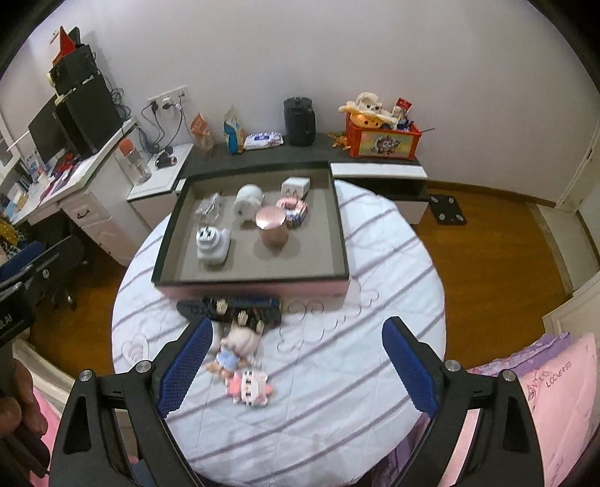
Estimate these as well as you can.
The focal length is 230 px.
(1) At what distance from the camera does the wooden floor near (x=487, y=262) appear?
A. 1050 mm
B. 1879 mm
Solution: A
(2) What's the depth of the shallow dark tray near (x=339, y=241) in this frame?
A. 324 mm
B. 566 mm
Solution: A
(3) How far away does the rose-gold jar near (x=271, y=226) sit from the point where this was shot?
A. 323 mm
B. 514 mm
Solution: A
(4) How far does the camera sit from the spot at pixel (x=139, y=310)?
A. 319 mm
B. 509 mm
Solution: A
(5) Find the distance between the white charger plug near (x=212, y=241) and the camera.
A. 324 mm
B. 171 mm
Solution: A
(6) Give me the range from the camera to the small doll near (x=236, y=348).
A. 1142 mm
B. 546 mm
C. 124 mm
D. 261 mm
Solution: D
